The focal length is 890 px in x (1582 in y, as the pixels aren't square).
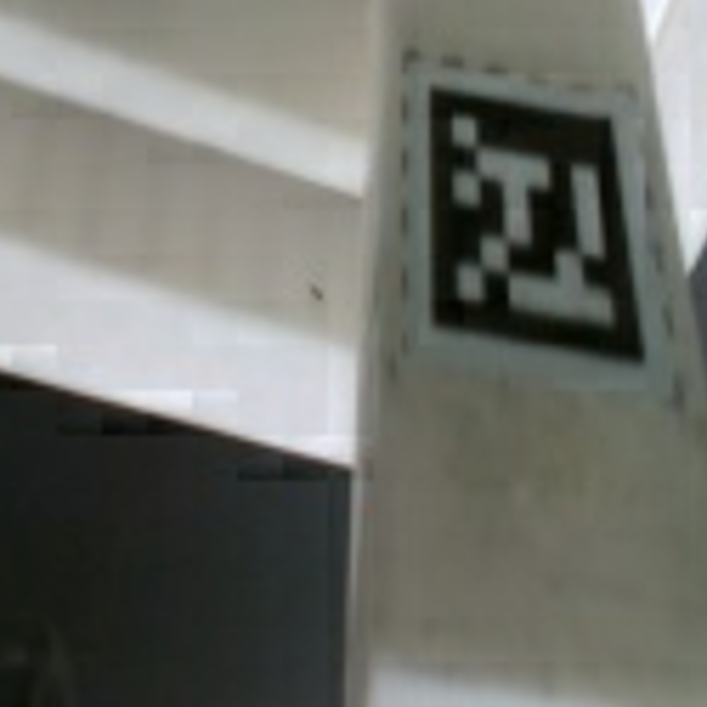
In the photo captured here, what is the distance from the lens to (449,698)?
0.07 meters

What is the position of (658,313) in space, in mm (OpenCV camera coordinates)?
(30, -2, 87)

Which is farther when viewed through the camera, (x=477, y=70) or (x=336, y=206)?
(x=336, y=206)

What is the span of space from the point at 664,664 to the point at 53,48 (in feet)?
0.33

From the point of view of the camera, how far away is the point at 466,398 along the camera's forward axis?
0.264ft

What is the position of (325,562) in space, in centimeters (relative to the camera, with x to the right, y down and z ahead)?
(-0.8, 3.2, 24.7)

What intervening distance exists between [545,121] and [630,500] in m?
0.03

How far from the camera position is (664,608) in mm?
74

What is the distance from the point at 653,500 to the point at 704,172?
0.244ft

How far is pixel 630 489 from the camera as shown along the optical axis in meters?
0.08

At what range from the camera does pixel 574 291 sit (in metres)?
0.09

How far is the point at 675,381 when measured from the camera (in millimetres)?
84

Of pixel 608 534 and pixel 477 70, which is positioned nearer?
pixel 608 534

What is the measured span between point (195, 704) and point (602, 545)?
227mm

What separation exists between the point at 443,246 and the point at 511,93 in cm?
1.7

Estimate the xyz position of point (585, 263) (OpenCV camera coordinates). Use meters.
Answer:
(0.023, -0.005, 0.089)

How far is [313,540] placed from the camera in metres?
0.24

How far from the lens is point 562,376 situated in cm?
8.3

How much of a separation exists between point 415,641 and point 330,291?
0.10 meters

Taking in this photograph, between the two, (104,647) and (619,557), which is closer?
(619,557)

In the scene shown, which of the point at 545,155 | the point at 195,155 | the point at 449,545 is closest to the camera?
the point at 449,545

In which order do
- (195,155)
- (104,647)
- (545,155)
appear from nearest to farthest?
(545,155)
(195,155)
(104,647)

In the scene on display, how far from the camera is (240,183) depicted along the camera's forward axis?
0.17m
